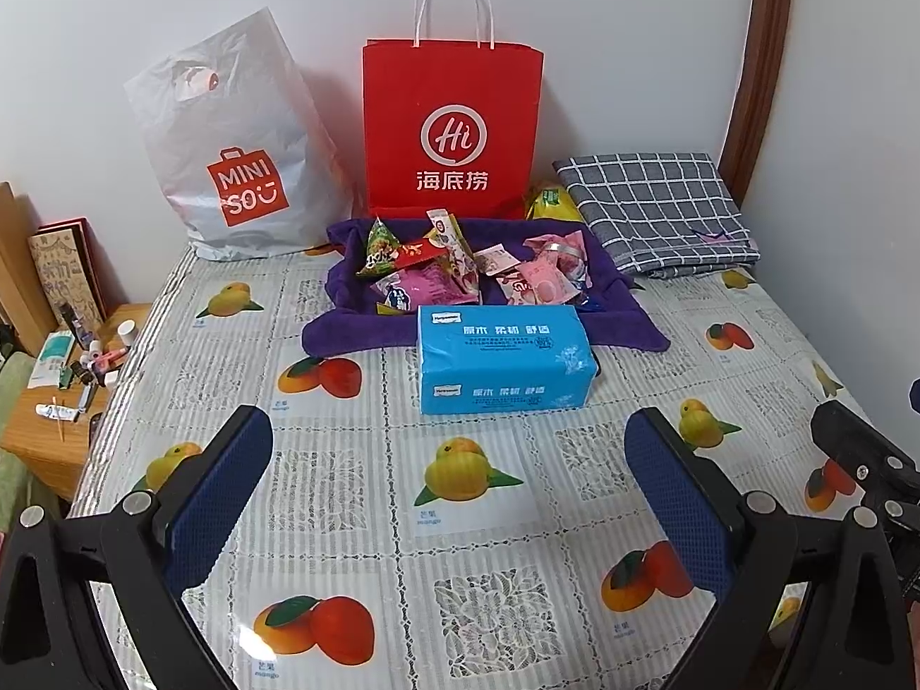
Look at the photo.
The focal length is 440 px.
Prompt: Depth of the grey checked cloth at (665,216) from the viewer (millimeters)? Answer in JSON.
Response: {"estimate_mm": 634}

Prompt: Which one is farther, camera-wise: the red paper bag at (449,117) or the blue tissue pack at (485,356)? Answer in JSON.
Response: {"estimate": "red paper bag"}

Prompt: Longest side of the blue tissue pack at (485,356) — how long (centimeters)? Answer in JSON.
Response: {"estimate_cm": 15.1}

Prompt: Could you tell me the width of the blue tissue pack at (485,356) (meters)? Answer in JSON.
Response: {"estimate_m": 0.098}

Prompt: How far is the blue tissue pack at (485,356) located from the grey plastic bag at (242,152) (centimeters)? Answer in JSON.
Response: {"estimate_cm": 36.8}

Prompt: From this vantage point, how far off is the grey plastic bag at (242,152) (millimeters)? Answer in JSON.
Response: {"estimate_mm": 461}

